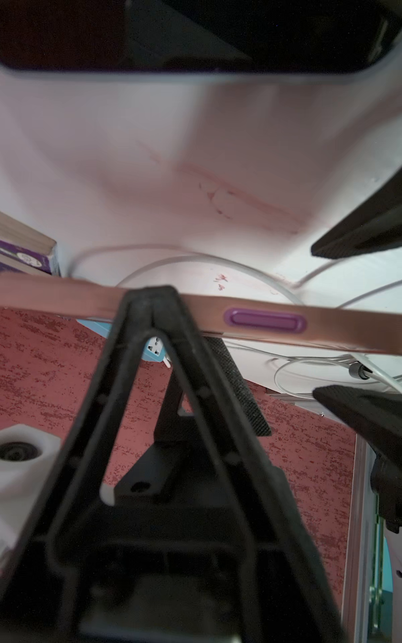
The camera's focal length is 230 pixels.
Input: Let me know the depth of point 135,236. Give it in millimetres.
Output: around 177 millimeters
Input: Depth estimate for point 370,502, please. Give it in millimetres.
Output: around 560 millimeters
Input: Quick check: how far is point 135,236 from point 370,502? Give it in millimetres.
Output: around 777 millimeters
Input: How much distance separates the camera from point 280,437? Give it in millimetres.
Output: around 584 millimeters
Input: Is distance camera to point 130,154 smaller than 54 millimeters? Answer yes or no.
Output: no
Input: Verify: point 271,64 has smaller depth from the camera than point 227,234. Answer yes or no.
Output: yes
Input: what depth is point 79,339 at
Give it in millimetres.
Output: around 520 millimeters
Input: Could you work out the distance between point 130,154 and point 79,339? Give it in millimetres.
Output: around 474 millimeters
